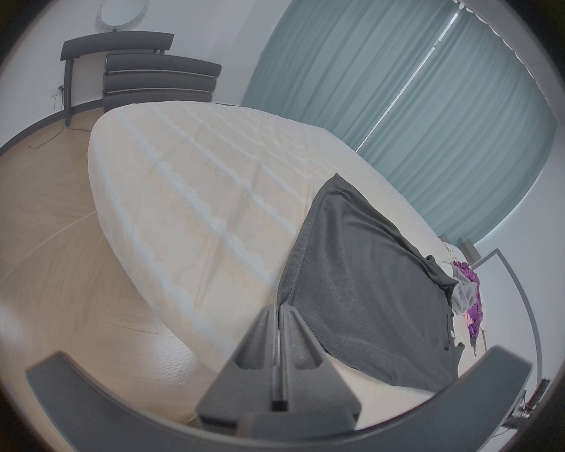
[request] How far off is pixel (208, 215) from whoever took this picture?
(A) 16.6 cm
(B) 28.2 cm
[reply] (A) 16.6 cm
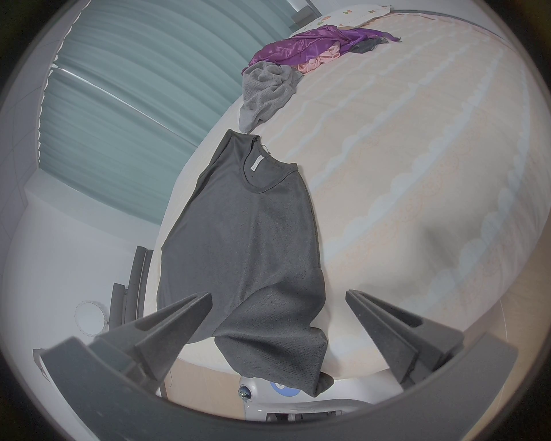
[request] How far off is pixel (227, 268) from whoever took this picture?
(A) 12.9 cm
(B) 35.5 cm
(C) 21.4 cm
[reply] (C) 21.4 cm
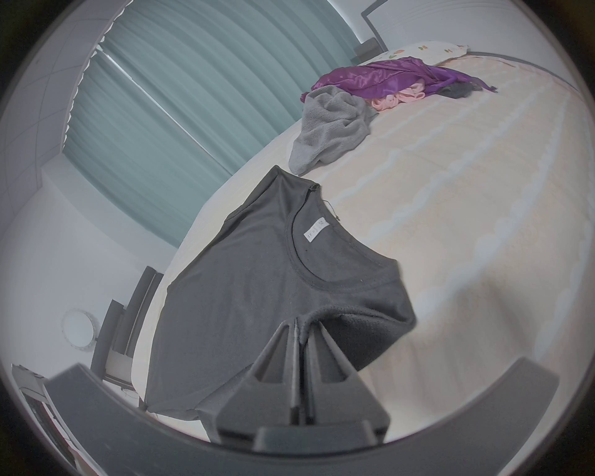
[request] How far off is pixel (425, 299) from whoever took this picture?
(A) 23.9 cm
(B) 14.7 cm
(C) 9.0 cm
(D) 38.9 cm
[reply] (C) 9.0 cm
